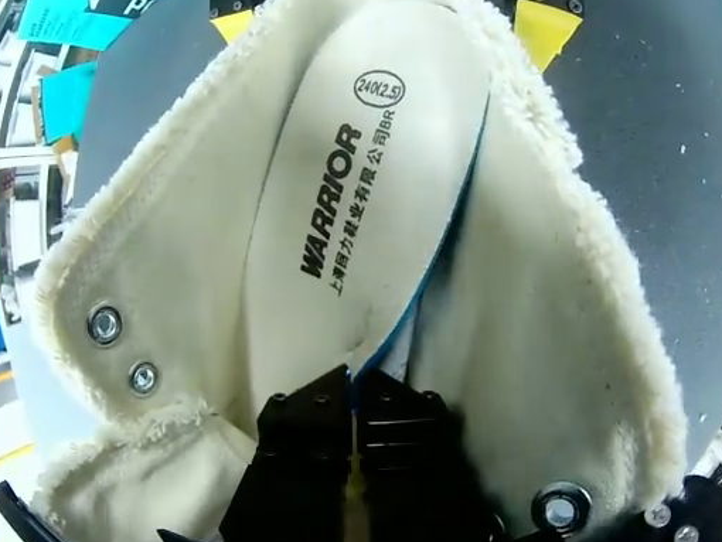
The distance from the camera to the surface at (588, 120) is seven centimetres.
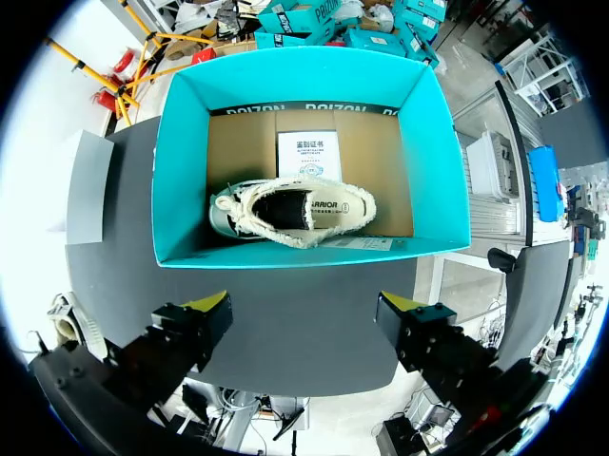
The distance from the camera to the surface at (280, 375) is thirty-five centimetres.
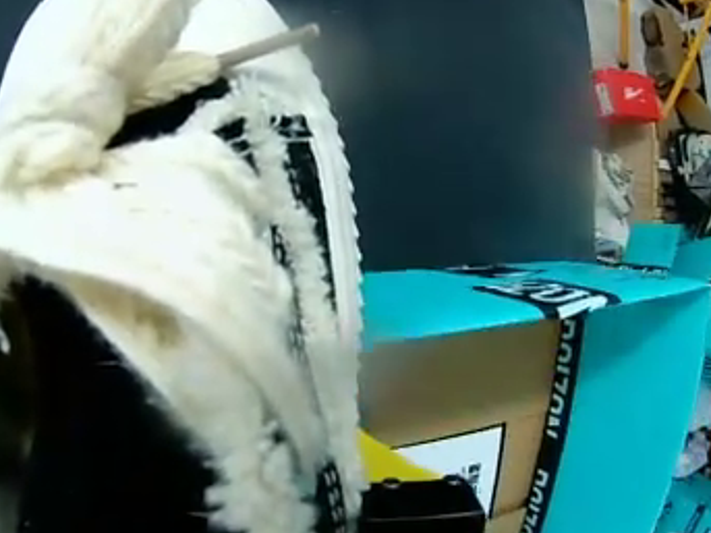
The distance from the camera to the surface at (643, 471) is twenty-seven centimetres.
